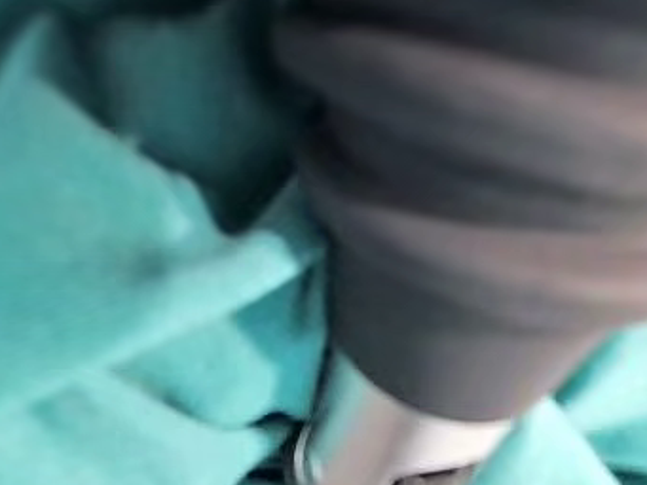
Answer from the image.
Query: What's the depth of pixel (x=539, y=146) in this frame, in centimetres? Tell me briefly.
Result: Estimated at 7.6 centimeters.
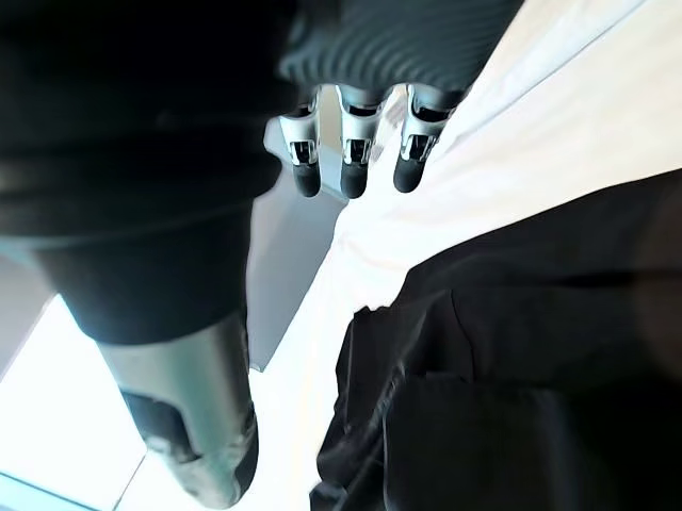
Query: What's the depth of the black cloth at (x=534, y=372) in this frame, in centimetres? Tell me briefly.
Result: Estimated at 16.5 centimeters.
